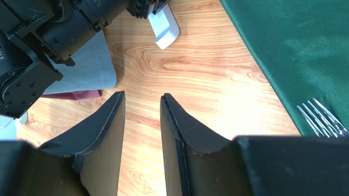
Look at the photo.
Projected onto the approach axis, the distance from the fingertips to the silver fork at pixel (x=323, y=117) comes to 30 mm.
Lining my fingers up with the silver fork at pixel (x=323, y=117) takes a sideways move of 173 mm right.
